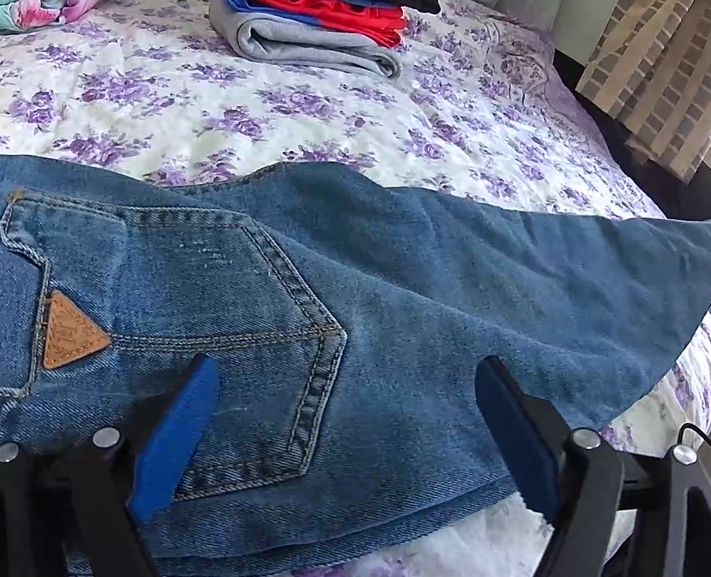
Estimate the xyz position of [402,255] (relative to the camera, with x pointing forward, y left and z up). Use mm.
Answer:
(171, -21, 15)

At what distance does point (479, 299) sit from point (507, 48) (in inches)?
32.46

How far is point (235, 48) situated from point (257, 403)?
37.8 centimetres

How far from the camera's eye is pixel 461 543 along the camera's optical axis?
10.8cm

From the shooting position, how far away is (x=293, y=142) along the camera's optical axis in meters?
0.256

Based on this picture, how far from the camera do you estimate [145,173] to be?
18.4 centimetres

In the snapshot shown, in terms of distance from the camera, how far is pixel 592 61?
2.033ft

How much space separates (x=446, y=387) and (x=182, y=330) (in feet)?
0.314

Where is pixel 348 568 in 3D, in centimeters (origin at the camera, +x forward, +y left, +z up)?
(9.4, 0.2, -8.6)

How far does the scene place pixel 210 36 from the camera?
0.359 metres

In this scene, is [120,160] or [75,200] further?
[120,160]

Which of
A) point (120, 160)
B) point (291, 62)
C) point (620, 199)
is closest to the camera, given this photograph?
point (120, 160)

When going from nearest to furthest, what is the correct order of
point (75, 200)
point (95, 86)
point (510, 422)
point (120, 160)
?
point (510, 422) → point (75, 200) → point (120, 160) → point (95, 86)

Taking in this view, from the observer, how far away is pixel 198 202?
0.461 feet

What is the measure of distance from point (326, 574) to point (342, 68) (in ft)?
1.516

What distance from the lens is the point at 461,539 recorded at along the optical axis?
109 millimetres

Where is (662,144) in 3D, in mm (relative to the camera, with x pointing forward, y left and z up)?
(624, -719, 318)

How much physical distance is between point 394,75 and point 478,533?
1.636 ft

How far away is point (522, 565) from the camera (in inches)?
4.13

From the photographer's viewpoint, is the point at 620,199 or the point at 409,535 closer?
the point at 409,535

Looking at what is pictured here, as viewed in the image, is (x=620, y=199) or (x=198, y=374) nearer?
(x=198, y=374)

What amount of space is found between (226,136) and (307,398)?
190mm

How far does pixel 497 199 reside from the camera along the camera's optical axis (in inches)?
12.00
